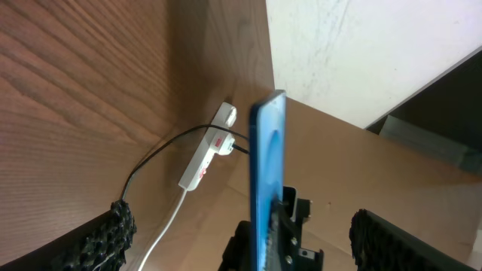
Where do I need to move, side to side and up and down, to be pointing at the phone, in centimeters?
=> 1.7 cm to the right, then 1.0 cm up
How far is the fingertip position from the white adapter block?
1) 77.6 cm
2) 42.0 cm
=> 2)
How far should I advance the hand so its fingertips are level with the phone?
1) 5.9 cm
2) 8.7 cm
=> 2)
